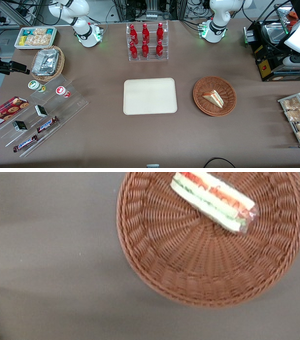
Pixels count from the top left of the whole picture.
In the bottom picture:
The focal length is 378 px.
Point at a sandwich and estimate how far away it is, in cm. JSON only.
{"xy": [214, 196], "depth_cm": 52.8}
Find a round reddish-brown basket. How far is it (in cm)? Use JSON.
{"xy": [152, 245], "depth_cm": 63.0}
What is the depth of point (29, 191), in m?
0.635
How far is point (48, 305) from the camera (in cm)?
66.6
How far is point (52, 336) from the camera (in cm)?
67.5
